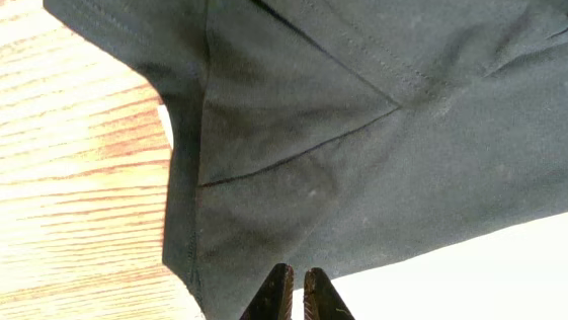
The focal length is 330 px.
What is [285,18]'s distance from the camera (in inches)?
6.38

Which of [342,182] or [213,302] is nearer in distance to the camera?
[342,182]

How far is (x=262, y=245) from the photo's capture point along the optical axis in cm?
20.6

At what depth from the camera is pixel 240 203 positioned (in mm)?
195

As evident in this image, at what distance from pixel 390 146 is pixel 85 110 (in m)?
0.165

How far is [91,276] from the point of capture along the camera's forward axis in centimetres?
20.6

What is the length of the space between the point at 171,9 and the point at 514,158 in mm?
216

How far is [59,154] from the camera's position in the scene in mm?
177

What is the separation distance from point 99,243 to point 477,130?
0.771 ft

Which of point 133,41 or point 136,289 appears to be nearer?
point 133,41

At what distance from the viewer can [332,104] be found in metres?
0.179

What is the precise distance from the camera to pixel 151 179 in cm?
18.6

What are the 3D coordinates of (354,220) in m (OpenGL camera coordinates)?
(0.045, -0.038, -0.206)

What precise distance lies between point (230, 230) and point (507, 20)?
0.640ft

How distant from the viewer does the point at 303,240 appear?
0.681ft

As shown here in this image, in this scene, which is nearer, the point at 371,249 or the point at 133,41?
the point at 133,41

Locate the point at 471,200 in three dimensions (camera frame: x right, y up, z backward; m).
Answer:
(0.123, -0.026, -0.208)
